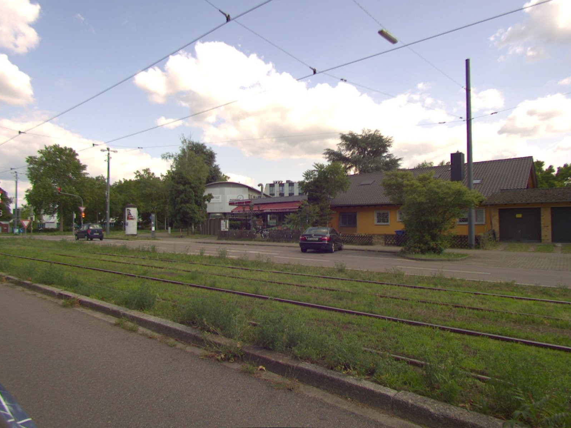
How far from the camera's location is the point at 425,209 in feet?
59.6

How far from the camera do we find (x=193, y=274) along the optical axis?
1033 cm

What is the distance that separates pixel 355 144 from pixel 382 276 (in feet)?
180

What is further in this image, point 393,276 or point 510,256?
point 510,256

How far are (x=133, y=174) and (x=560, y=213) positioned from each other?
6663 cm

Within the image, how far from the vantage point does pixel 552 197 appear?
23499 millimetres

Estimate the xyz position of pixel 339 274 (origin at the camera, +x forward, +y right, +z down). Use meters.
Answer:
(10.21, 1.53, 1.67)

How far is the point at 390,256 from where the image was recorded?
18906 millimetres

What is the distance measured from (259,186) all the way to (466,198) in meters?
27.6

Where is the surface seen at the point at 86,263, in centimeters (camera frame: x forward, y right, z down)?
(1401, -793, 190)

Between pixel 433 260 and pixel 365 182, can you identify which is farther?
pixel 365 182

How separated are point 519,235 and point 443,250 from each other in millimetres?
10131

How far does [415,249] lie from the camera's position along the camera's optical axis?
1808 cm

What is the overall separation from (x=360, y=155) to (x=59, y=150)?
62.5 meters

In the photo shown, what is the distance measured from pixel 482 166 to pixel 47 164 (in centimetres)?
8046

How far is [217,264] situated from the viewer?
13178 millimetres

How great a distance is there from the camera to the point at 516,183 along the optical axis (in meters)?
28.1

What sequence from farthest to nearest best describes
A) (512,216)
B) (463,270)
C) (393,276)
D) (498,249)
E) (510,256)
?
(512,216), (498,249), (510,256), (463,270), (393,276)

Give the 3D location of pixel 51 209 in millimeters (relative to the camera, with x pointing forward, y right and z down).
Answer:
(72585, -48307, -873)

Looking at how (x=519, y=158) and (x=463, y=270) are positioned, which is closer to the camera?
(x=463, y=270)

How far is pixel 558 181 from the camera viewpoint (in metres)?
39.5

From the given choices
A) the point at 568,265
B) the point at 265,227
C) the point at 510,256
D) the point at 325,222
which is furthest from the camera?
the point at 265,227

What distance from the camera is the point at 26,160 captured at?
231 feet
